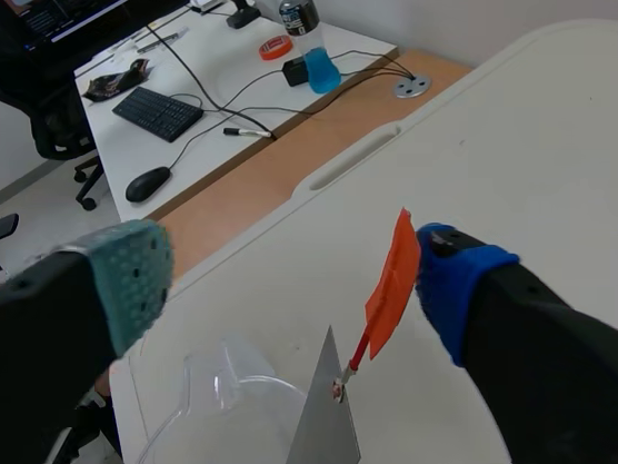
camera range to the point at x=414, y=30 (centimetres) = 88.1
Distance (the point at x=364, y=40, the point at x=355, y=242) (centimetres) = 80.1
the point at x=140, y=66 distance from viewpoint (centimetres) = 139.5
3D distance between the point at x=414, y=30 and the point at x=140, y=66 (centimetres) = 91.6
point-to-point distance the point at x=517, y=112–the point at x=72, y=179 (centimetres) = 287.0
